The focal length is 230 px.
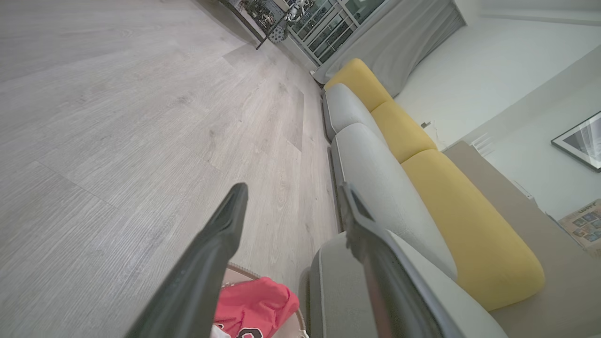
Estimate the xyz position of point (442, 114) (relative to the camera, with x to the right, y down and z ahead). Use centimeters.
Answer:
(154.8, -50.2, 244.4)

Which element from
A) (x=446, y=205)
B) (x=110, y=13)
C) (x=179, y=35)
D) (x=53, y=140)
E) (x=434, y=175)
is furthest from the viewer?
(x=434, y=175)

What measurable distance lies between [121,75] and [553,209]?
251.6 cm

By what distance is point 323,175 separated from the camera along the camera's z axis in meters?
1.492

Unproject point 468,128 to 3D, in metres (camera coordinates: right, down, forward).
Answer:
(1.564, -0.298, 2.073)

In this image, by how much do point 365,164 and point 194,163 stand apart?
0.948m

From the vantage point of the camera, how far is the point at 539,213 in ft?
4.183

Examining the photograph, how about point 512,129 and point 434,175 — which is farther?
point 512,129

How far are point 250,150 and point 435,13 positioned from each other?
11.522 feet

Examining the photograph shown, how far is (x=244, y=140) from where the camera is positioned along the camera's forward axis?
3.492 feet

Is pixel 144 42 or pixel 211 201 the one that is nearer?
pixel 211 201

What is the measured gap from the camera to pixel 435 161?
175.9cm

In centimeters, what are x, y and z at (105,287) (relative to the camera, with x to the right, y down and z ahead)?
(-36.1, 23.7, 41.0)

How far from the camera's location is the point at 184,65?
1071mm

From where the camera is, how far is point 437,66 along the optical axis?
3060 mm

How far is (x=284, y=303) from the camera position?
0.497m

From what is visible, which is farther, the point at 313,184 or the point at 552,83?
the point at 552,83

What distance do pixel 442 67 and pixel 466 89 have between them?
2.422 feet

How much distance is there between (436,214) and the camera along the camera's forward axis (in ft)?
4.751

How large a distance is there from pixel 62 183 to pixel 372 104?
2.923 meters

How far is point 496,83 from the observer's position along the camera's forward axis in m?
2.166

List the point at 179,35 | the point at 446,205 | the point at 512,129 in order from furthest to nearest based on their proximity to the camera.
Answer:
1. the point at 512,129
2. the point at 446,205
3. the point at 179,35

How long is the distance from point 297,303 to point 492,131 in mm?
2383
